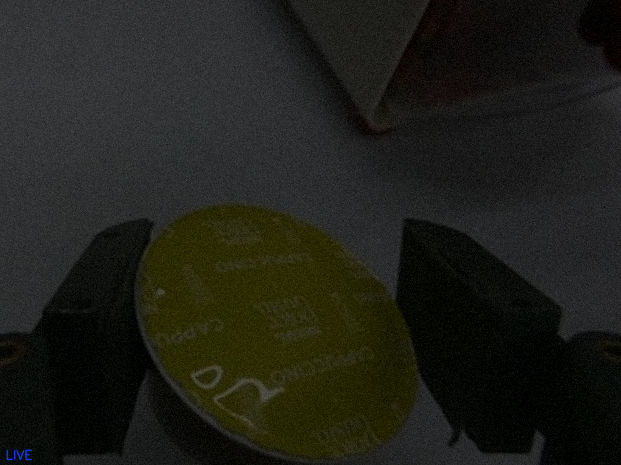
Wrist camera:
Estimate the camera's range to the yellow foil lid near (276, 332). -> Around 7.5 cm
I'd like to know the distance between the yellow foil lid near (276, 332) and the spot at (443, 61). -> Around 11.1 cm
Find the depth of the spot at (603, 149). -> Around 21.8 cm
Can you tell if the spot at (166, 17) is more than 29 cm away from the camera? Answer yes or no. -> No
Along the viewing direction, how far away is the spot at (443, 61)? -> Around 15.4 cm
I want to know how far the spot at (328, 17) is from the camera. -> Around 17.3 cm
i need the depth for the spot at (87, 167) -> Around 15.6 cm
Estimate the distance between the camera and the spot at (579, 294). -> Around 17.7 cm
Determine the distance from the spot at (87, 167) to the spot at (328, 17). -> Around 9.5 cm
